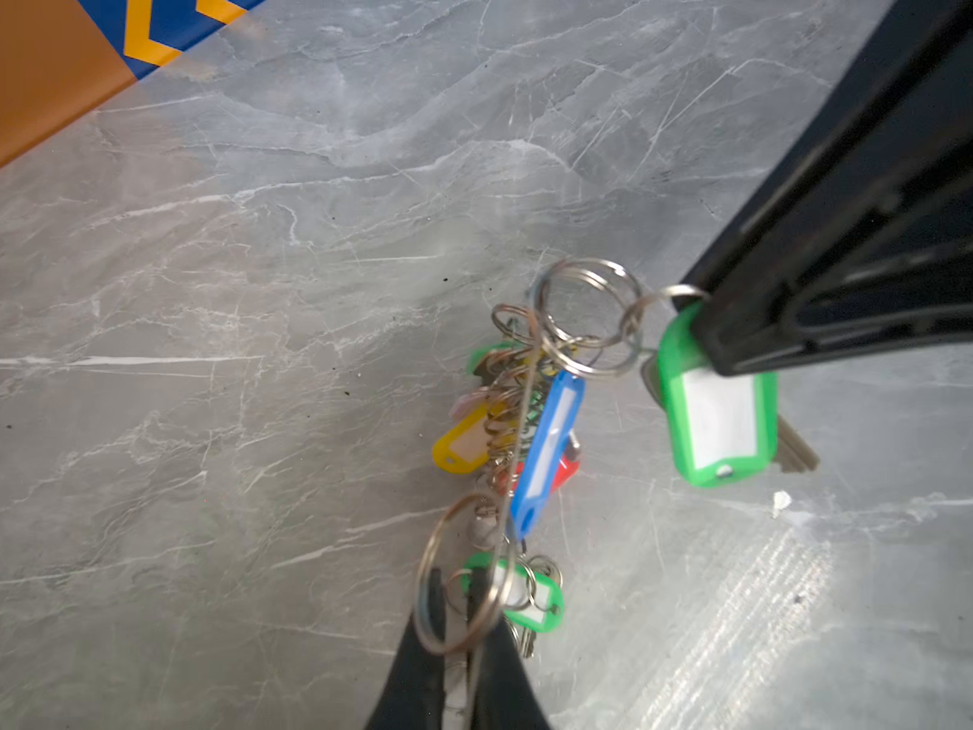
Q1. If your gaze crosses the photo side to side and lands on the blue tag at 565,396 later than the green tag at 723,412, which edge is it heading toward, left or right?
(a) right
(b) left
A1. b

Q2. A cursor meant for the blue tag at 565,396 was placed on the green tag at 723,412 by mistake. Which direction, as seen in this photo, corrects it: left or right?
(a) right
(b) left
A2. b

